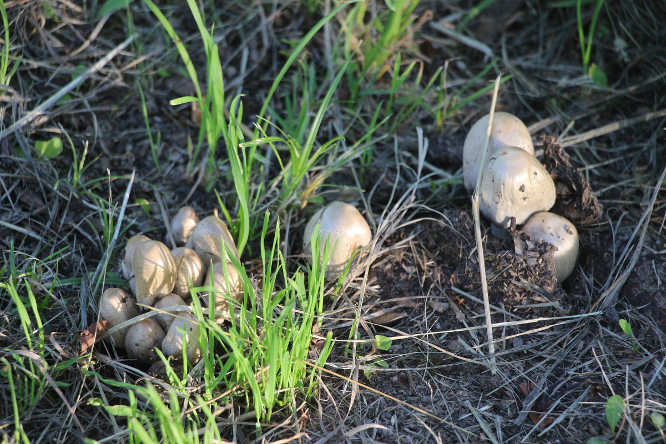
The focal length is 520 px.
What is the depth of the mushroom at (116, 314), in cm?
194.5
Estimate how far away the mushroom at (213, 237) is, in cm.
214.1
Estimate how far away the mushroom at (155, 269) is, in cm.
193.3
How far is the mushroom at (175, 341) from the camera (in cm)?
187.4
